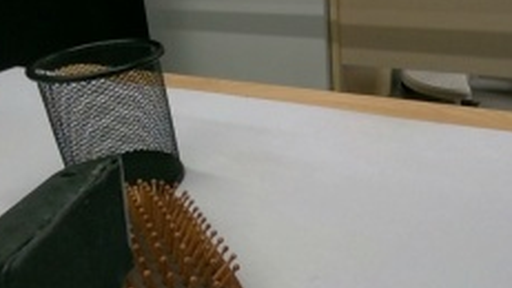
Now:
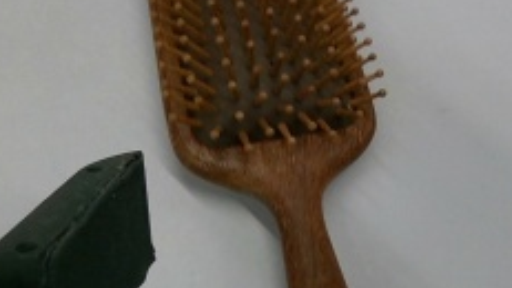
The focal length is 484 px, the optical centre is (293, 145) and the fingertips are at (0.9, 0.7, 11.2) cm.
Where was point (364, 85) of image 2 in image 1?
[226, 268]
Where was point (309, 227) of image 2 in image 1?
out of view
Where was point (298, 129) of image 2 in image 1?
out of view
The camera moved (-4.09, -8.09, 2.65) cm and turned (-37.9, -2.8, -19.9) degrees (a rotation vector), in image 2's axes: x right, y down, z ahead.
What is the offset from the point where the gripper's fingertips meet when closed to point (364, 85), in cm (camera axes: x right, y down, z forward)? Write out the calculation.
Match in image 1: (226, 268)
Lens distortion: small
With the camera's turn undone = (226, 268) rotated by (37.9, 2.8, 19.9) degrees = (266, -89)
Disparity in y = -89 - 85 = -174 px
Pixels from centre = -89 - 145 = -234 px
Depth = (focal length * move down - pixels from centre * move ahead) / disparity = (484 * (-8.09) - (-234) * 2.65) / (-174) = (-3915.56 - (-620.1)) / (-174) = -3295.46 / (-174) = 18.9 cm
Right of the camera = (x - centre x) * depth / focal length = (364 - 293) * 18.9 / 484 = 2.8 cm
Down from the camera = (y - centre y) * depth / focal length = (85 - 145) * 18.9 / 484 = -2.3 cm
Offset = (right, down, depth) - fingertips = (2.8, -2.3, 18.9) - (0.9, 0.7, 11.2) = (1.9, -3.0, 7.7) cm
Is that point where the fingertips would close? no
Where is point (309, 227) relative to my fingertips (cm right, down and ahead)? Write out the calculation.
Match in image 1: out of view, so can't triangulate
Depth by eye ~ 17.2 cm
Right of the camera = (x - centre x) * depth / focal length = (309 - 293) * 17.2 / 484 = 0.6 cm
Down from the camera = (y - centre y) * depth / focal length = (227 - 145) * 17.2 / 484 = 2.9 cm
Offset = (right, down, depth) - fingertips = (0.6, 2.9, 17.2) - (0.9, 0.7, 11.2) = (-0.3, 2.2, 6.0) cm
Is that point where the fingertips would close? no
